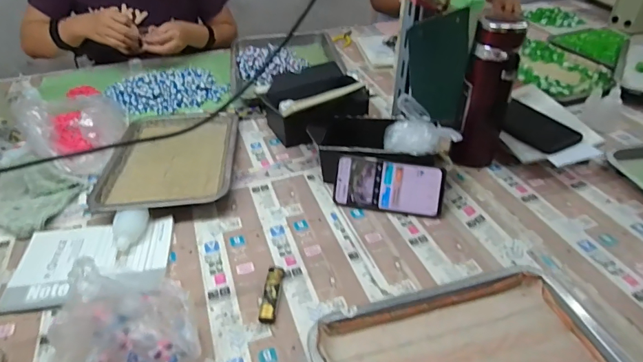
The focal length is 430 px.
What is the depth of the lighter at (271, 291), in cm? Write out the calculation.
Opposite edges: (277, 266), (265, 323)
Actual size across the view ~ 7.4 cm
Apparent size = sqrt((277 - 265)**2 + (323 - 266)**2) = 58 px
Depth = focal length * actual size / apparent size = 430 * 7.4 / 58 = 54.9 cm
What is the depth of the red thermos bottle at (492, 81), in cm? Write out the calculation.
Opposite edges: (505, 16), (468, 167)
Actual size across the view ~ 23.3 cm
Apparent size = sqrt((505 - 468)**2 + (167 - 16)**2) = 155 px
Depth = focal length * actual size / apparent size = 430 * 23.3 / 155 = 64.6 cm
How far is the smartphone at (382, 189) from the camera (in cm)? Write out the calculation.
Opposite edges: (335, 178), (443, 194)
Actual size across the view ~ 16.8 cm
Apparent size = sqrt((443 - 335)**2 + (194 - 178)**2) = 109 px
Depth = focal length * actual size / apparent size = 430 * 16.8 / 109 = 66.3 cm
